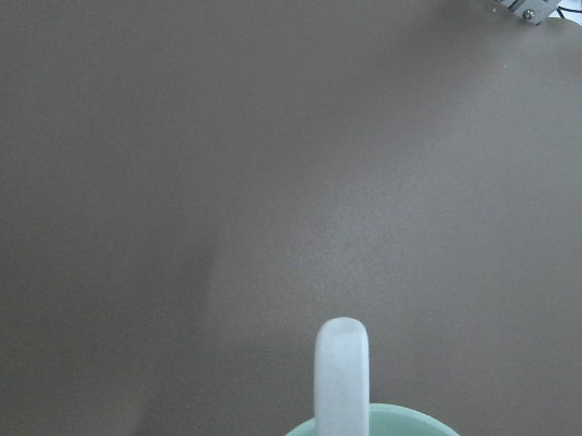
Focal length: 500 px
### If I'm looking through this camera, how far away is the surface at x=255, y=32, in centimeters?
about 33.1 cm

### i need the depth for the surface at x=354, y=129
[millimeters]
about 328 mm

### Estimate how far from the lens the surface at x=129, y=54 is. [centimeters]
about 28.7 cm

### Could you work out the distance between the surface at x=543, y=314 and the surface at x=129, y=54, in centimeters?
about 30.2 cm

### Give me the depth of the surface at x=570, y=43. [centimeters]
about 48.0 cm

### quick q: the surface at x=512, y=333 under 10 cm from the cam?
no

